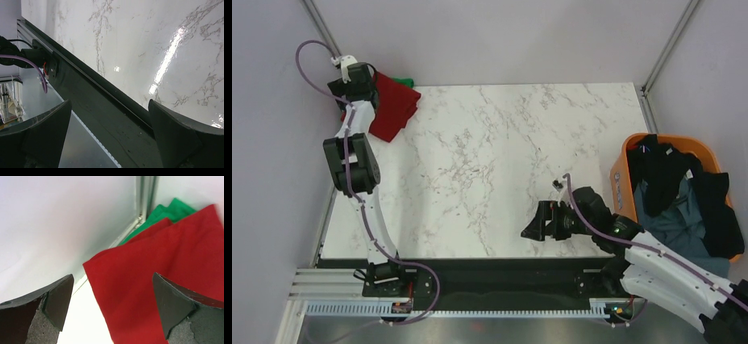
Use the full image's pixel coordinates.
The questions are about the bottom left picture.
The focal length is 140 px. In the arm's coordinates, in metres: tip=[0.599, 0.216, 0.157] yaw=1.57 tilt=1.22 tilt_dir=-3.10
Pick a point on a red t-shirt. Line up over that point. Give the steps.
Red t-shirt: pixel (140, 267)
Spot straight below the gripper: (119, 288)
Error right in the picture ~ 0.036 m
Error up in the picture ~ 0.035 m
Picture right, in the arm's axes = (cos(yaw), sin(yaw)) = (cos(1.57), sin(1.57)) = (0.001, 1.000)
Picture up, in the arm's axes = (-sin(yaw), cos(yaw)) = (-1.000, 0.001)
Move = error right * picture right + error up * picture up = 0.036 * (0.001, 1.000) + 0.035 * (-1.000, 0.001) = (-0.035, 0.036) m
Target = tip + move = (0.599, 0.216) + (-0.035, 0.036) = (0.564, 0.252) m
Distance to move = sqrt((-0.035)**2 + 0.036**2) = 0.050 m
Lined up to begin with (within 0.02 m)? 0.050 >= 0.02, so no
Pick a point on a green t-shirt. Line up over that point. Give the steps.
Green t-shirt: pixel (168, 211)
Spot straight below the gripper: (119, 288)
Error right in the picture ~ 0.099 m
Error up in the picture ~ 0.145 m
Picture right, in the arm's axes = (cos(yaw), sin(yaw)) = (cos(1.57), sin(1.57)) = (0.001, 1.000)
Picture up, in the arm's axes = (-sin(yaw), cos(yaw)) = (-1.000, 0.001)
Move = error right * picture right + error up * picture up = 0.099 * (0.001, 1.000) + 0.145 * (-1.000, 0.001) = (-0.145, 0.099) m
Target = tip + move = (0.599, 0.216) + (-0.145, 0.099) = (0.454, 0.315) m
Distance to move = sqrt((-0.145)**2 + 0.099**2) = 0.176 m
Lined up to begin with (within 0.02 m)? 0.176 >= 0.02, so no
